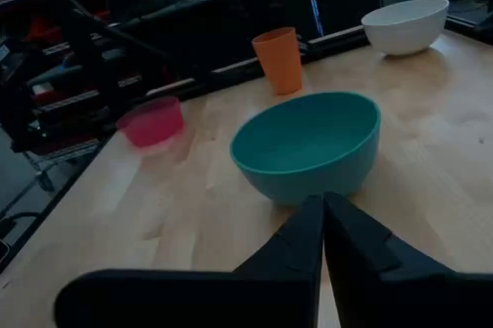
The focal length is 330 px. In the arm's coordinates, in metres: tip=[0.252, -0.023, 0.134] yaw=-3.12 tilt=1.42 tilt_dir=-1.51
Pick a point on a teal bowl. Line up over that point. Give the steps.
Teal bowl: at (303, 147)
Going straight down, the gripper lands: below the image
Offset right in the image ≈ -0.019 m
Offset up in the image ≈ 0.230 m
Image right, in the arm's axes = (cos(yaw), sin(yaw)) = (cos(-3.12), sin(-3.12)) = (-1.000, -0.022)
Image up, in the arm's axes = (-sin(yaw), cos(yaw)) = (0.022, -1.000)
Move = offset right × image right + offset up × image up = -0.019 × (-1.000, -0.022) + 0.230 × (0.022, -1.000) = (0.024, -0.230) m
Target = tip + move = (0.252, -0.023) + (0.024, -0.230) = (0.276, -0.253) m
Length of the move = √(0.024² + (-0.230)²) = 0.231 m
Lined up before the move (within 0.02 m)? 0.231 ≥ 0.02, so no
